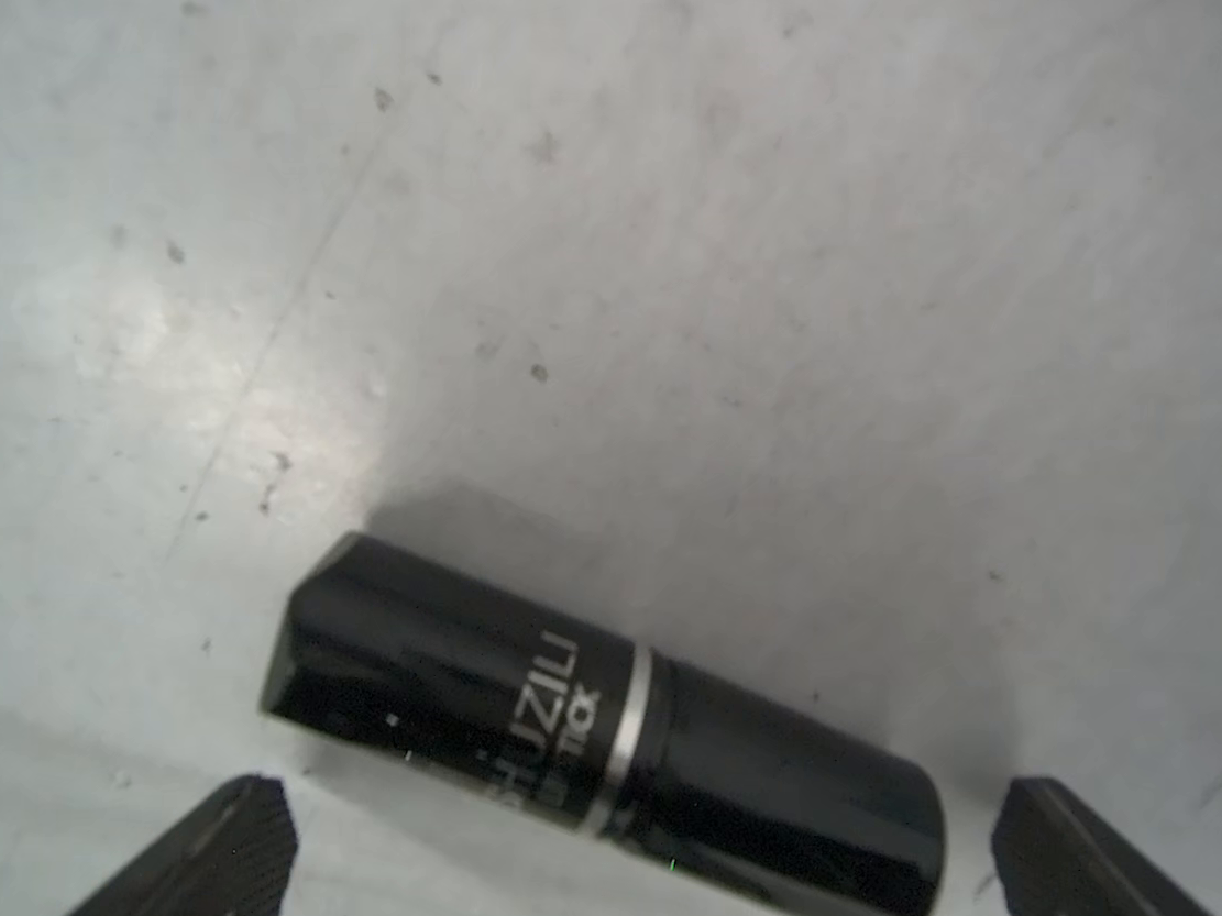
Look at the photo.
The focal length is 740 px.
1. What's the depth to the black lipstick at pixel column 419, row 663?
roughly 0.080 metres
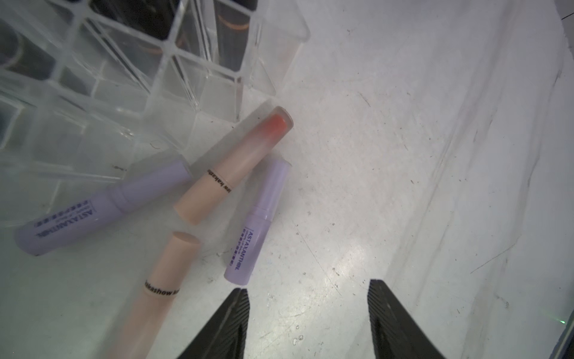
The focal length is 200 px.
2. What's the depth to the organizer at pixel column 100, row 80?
roughly 0.113 metres
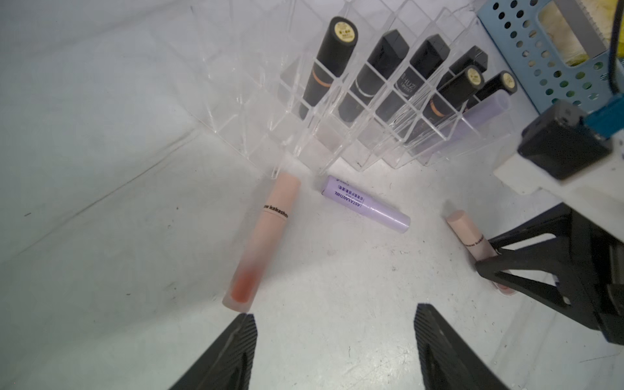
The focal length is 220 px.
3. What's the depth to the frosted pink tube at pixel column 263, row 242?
roughly 0.149 metres
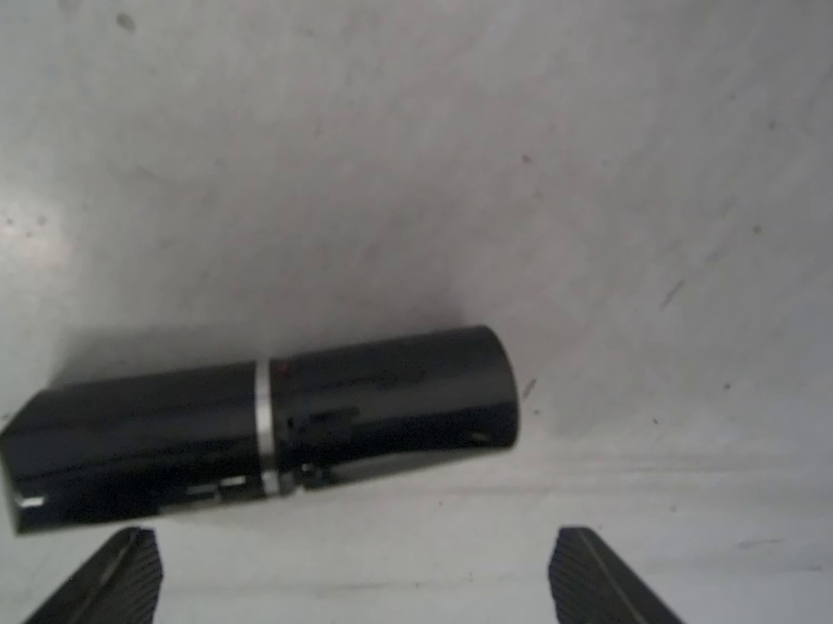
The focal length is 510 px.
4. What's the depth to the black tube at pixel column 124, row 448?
roughly 0.077 metres
